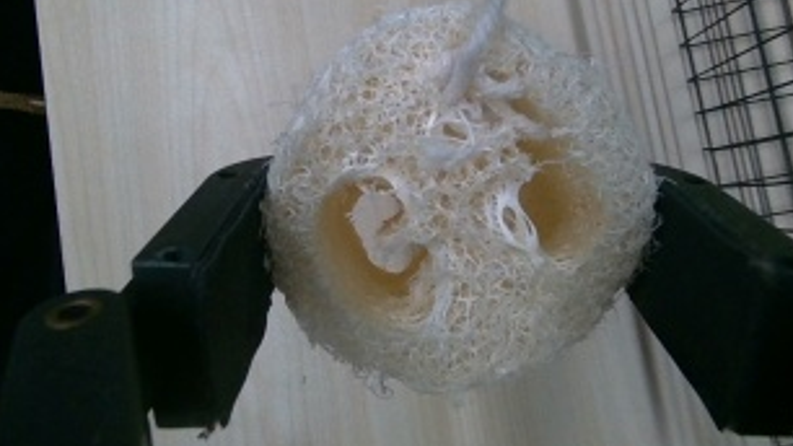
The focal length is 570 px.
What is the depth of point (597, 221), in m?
0.082
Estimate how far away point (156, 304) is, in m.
0.067
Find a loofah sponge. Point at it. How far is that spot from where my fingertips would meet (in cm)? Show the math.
Where the fingertips would meet: pixel (440, 185), depth ~ 11.2 cm
Loofah sponge: pixel (462, 193), depth ~ 7.8 cm
Ahead = object depth - fingertip depth = 7.8 - 11.2 = -3.4 cm
Right of the fingertips ~ 0.0 cm
Down from the fingertips ~ -0.1 cm
Distance = sqrt(ahead**2 + right**2 + down**2) = sqrt((-3.4)**2 + 0.0**2 + (-0.1)**2) = 3.4 cm
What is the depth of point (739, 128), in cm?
20.5
